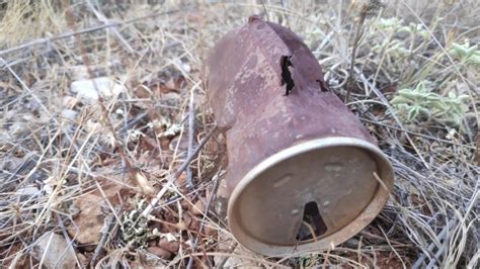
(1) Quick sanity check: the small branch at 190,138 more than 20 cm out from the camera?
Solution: yes
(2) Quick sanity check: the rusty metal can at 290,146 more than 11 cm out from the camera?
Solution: yes
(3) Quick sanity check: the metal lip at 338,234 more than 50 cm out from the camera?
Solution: no
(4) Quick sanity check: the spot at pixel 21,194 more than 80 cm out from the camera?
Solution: no
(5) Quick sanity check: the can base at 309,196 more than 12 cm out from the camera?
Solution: yes
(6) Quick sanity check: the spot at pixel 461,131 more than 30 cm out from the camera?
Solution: yes
